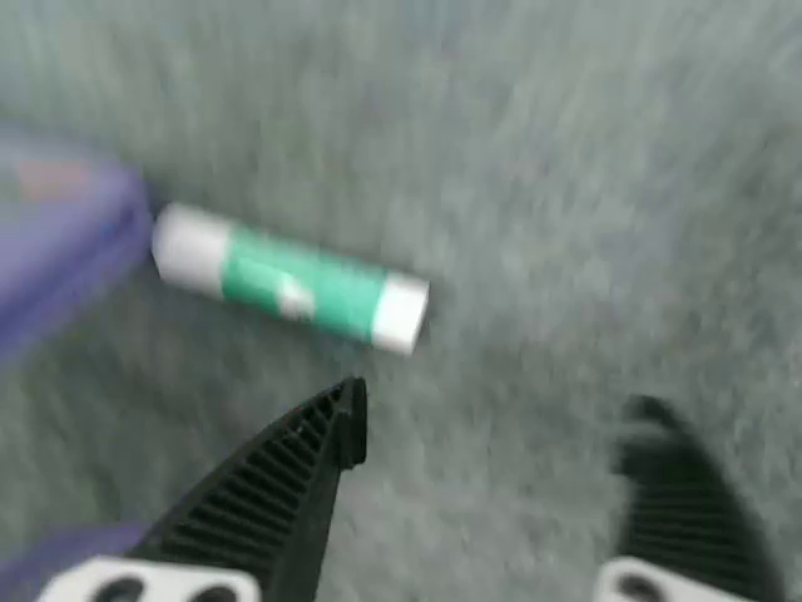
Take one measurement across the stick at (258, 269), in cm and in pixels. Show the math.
Physical span: about 8.7 cm
Endpoints: (152, 236), (423, 320)
Apparent span = sqrt((423 - 152)^2 + (320 - 236)^2) = 284 px
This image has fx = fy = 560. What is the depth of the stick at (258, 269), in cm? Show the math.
Depth = focal length * physical span / apparent span = 560 * 8.7 / 284 = 17.2 cm
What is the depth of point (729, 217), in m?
0.186
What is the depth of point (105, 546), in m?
0.171
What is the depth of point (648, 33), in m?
0.198
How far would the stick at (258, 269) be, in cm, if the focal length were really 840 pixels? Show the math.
Depth = focal length * physical span / apparent span = 840 * 8.7 / 284 = 25.7 cm
